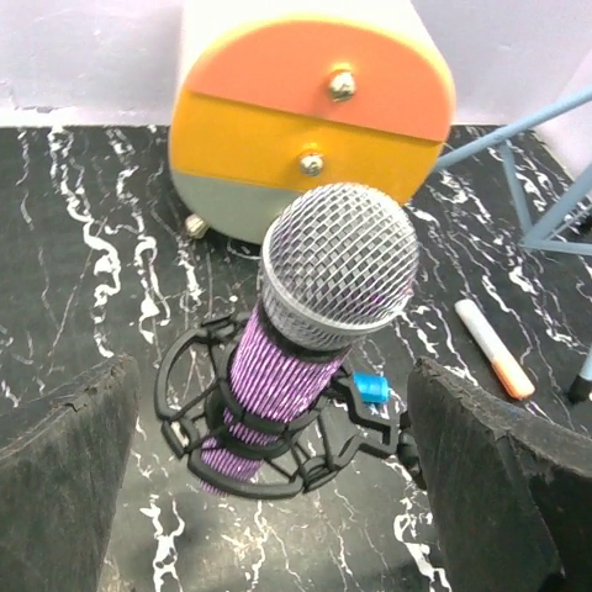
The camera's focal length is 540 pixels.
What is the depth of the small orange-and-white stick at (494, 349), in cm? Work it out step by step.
Actual size ≈ 11.9 cm
Edges: (461, 299), (526, 397)
Size in the image = √((526 - 461)² + (397 - 299)²) = 118 px
Distance = focal length × actual size / size in the image = 540 × 11.9 / 118 = 54.5 cm
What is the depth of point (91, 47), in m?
0.555
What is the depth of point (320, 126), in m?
0.421
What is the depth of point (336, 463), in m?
0.259
